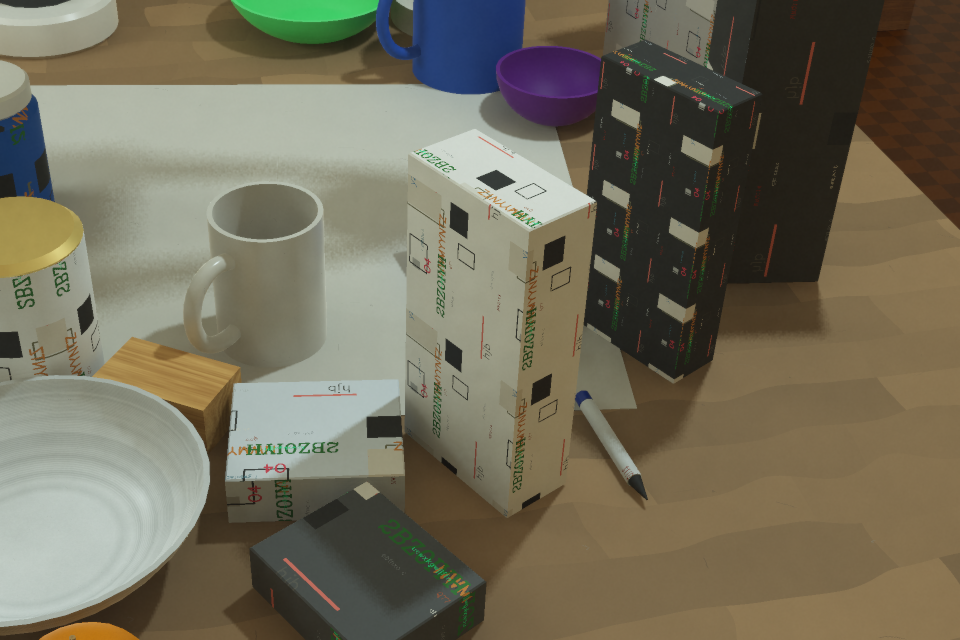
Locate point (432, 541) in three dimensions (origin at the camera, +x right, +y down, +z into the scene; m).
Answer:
(-0.023, 0.106, 0.638)

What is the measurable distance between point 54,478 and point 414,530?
198 millimetres

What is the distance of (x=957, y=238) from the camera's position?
933 millimetres

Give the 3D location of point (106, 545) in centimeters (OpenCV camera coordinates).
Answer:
(-18.5, 11.2, 66.0)

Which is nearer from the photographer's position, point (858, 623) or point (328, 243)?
point (858, 623)

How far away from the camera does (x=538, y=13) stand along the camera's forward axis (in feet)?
3.980

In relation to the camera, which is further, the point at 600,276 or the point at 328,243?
the point at 328,243

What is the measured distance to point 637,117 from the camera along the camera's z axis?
2.380ft

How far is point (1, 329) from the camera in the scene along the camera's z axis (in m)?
0.683

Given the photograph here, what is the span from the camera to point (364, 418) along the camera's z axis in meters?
0.705

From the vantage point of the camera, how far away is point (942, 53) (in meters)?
3.236

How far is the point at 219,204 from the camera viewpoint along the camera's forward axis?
0.767 metres

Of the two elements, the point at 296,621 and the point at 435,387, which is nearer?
the point at 296,621

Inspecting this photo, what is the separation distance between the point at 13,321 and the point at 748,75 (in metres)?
0.435

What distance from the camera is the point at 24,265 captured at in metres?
0.667

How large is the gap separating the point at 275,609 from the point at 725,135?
33.1 cm

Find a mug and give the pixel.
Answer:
(262, 276)

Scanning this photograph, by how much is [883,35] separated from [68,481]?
2.989 metres
